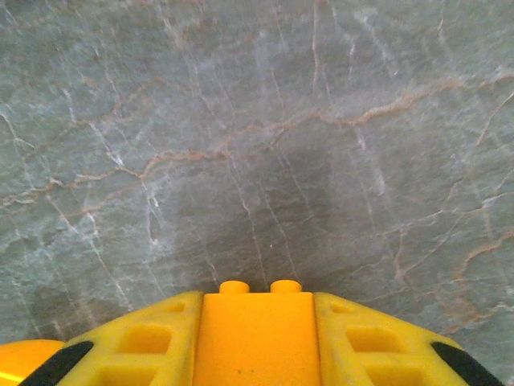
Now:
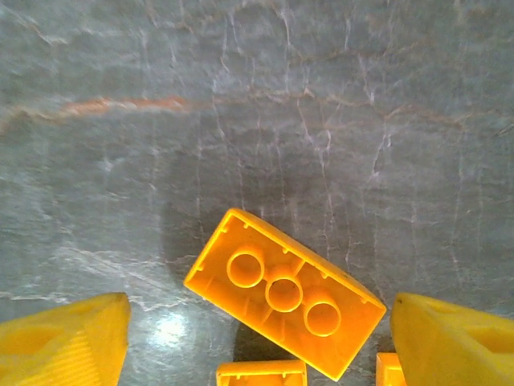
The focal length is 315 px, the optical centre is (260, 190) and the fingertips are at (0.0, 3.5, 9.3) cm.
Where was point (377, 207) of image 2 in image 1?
[171, 277]
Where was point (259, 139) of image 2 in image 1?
[24, 250]
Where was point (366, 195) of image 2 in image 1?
[154, 268]
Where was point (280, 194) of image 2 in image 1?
[67, 299]
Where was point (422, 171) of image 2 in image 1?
[202, 220]
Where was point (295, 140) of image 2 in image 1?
[60, 236]
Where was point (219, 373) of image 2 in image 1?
out of view
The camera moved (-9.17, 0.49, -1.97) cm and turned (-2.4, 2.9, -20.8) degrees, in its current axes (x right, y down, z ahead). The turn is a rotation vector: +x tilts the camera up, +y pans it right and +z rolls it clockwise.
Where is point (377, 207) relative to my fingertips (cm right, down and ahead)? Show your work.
In image 1: (171, 277)
Lens distortion: small
With the camera's turn undone = (171, 277) rotated by (2.4, -2.9, 20.8) degrees = (132, 224)
Disparity in x = 132 - 377 = -245 px
Pixels from centre = 132 - 260 = -128 px
Depth = (focal length * move right - pixels from centre * move ahead) / disparity = (315 * (-9.17) - (-128) * (-1.97)) / (-245) = (-2888.55 - 252.16) / (-245) = -3140.71 / (-245) = 12.8 cm
Right of the camera = (x - centre x) * depth / focal length = (377 - 260) * 12.8 / 315 = 4.8 cm
Down from the camera = (y - centre y) * depth / focal length = (207 - 190) * 12.8 / 315 = 0.7 cm
Offset = (right, down, depth) - fingertips = (4.8, 0.7, 12.8) - (0.0, 3.5, 9.3) = (4.8, -2.8, 3.5) cm
Would the fingertips close on that exact spot? no
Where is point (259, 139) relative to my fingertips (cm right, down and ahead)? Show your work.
In image 1: (24, 250)
Lens distortion: small
With the camera's turn undone = (24, 250) rotated by (2.4, -2.9, 20.8) degrees = (-5, 145)
Disparity in x = -5 - 259 = -264 px
Pixels from centre = -5 - 260 = -265 px
Depth = (focal length * move right - pixels from centre * move ahead) / disparity = (315 * (-9.17) - (-265) * (-1.97)) / (-264) = (-2888.55 - 522.05) / (-264) = -3410.6 / (-264) = 12.9 cm
Right of the camera = (x - centre x) * depth / focal length = (259 - 260) * 12.9 / 315 = 0.0 cm
Down from the camera = (y - centre y) * depth / focal length = (139 - 190) * 12.9 / 315 = -2.1 cm
Offset = (right, down, depth) - fingertips = (0.0, -2.1, 12.9) - (0.0, 3.5, 9.3) = (0.0, -5.6, 3.6) cm
Would the fingertips close on that exact spot? no
